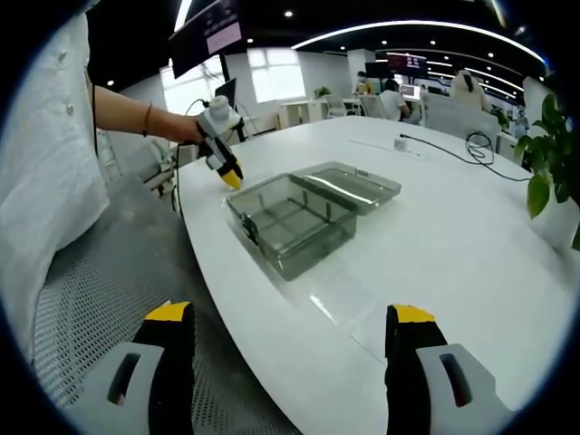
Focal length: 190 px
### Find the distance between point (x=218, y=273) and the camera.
23.1 cm.

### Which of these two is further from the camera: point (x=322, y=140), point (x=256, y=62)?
Point (x=256, y=62).

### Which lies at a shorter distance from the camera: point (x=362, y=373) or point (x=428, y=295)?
Point (x=362, y=373).

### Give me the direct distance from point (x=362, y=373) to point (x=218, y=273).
20.2 cm.

